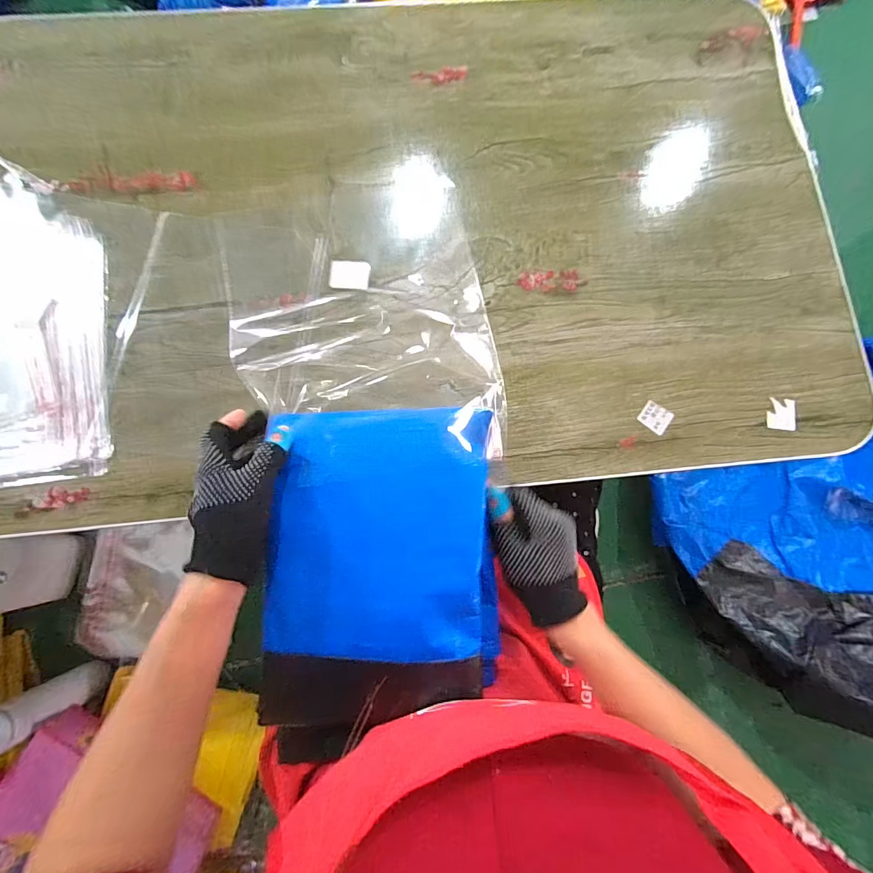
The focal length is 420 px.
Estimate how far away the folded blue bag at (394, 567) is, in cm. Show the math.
Edge pixels: (378, 411), (378, 721)
Real size ≈ 25.9 cm
Size in the image = 721 - 411 = 310 px
Depth = focal length · real size / size in the image = 420 · 25.9 / 310 = 35.1 cm
